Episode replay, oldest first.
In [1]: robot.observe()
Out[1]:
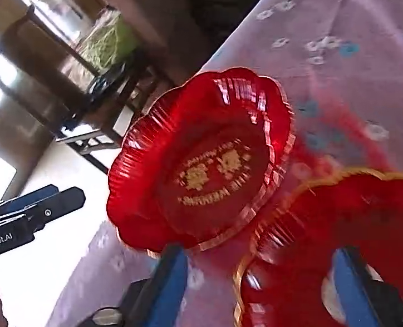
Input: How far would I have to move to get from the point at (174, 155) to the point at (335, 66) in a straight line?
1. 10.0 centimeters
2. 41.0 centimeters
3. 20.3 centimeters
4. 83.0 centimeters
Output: 3. 20.3 centimeters
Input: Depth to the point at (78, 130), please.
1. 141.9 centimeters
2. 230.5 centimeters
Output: 1. 141.9 centimeters
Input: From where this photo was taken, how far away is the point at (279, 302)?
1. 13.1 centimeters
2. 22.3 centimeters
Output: 2. 22.3 centimeters
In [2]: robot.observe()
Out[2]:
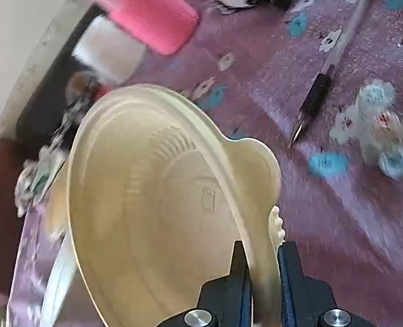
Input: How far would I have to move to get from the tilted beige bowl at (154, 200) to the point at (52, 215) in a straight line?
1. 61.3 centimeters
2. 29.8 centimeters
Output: 2. 29.8 centimeters
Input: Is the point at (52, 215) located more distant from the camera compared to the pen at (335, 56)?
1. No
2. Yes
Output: 2. Yes
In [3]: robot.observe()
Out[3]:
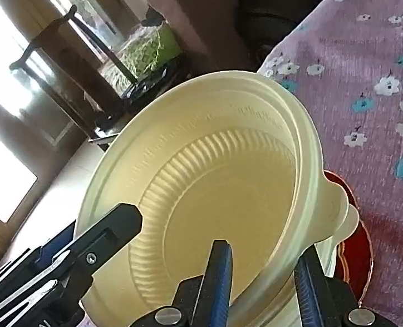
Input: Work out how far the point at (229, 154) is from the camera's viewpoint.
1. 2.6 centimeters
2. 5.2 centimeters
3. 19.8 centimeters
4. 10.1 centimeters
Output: 3. 19.8 centimeters
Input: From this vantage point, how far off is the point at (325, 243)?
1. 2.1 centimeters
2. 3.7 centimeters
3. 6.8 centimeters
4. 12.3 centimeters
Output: 4. 12.3 centimeters
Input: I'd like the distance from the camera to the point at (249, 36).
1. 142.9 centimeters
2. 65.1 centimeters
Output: 1. 142.9 centimeters
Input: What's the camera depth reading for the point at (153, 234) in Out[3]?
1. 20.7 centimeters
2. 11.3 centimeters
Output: 1. 20.7 centimeters
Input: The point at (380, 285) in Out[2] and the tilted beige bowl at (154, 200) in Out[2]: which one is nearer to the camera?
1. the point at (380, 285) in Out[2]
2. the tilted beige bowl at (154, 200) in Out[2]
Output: 1. the point at (380, 285) in Out[2]
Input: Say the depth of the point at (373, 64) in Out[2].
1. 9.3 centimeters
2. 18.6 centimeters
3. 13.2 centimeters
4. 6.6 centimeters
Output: 2. 18.6 centimeters
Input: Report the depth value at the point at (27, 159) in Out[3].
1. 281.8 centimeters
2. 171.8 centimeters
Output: 1. 281.8 centimeters
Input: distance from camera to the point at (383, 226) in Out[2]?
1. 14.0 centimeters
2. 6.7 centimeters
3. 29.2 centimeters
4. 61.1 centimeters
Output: 1. 14.0 centimeters
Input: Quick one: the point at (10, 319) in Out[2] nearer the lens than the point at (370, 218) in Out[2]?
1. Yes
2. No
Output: 2. No
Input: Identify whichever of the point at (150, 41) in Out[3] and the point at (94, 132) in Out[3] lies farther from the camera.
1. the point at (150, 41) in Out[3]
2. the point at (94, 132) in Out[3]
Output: 1. the point at (150, 41) in Out[3]
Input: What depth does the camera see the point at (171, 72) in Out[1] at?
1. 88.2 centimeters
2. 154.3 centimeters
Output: 2. 154.3 centimeters
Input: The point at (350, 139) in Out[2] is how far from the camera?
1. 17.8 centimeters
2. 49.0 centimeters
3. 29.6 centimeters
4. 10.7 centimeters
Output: 1. 17.8 centimeters
